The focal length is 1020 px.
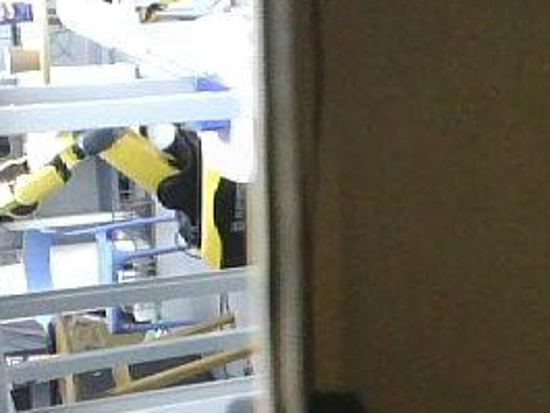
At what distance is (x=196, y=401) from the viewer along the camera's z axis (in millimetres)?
1894

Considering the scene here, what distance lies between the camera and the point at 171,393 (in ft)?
6.338

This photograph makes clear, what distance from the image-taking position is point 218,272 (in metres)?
3.252

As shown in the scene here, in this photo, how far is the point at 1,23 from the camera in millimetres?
3589

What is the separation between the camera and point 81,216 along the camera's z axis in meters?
4.642

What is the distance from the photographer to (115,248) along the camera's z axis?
450.3cm

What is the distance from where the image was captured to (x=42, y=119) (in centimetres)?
175.2
